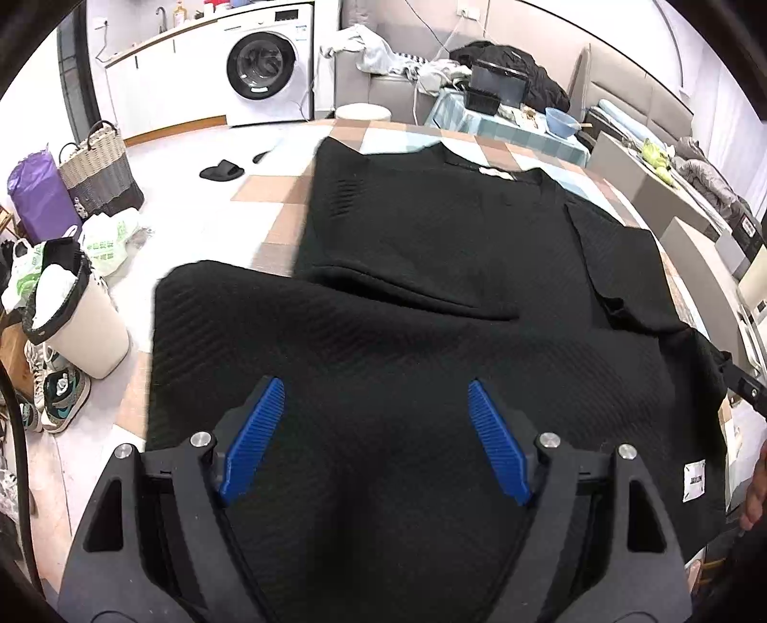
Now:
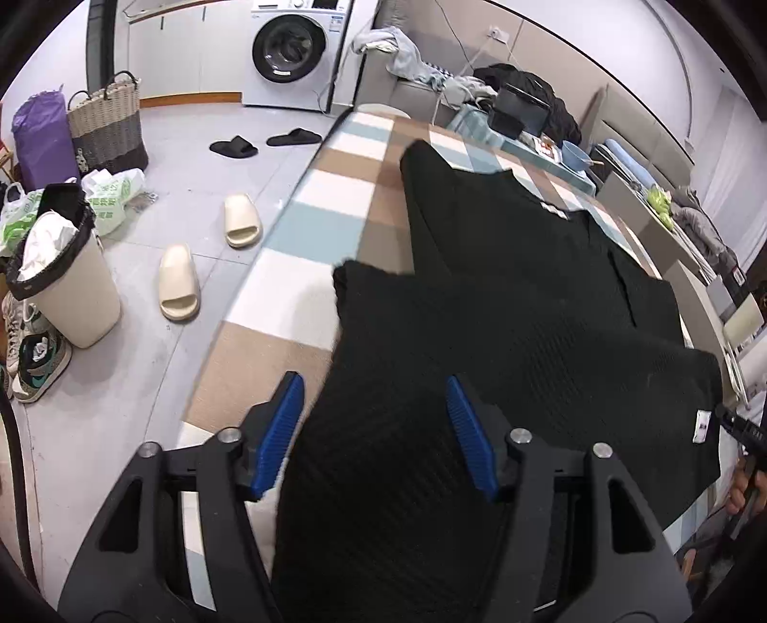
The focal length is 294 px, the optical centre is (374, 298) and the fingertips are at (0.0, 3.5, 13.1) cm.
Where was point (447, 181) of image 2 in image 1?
[345, 168]
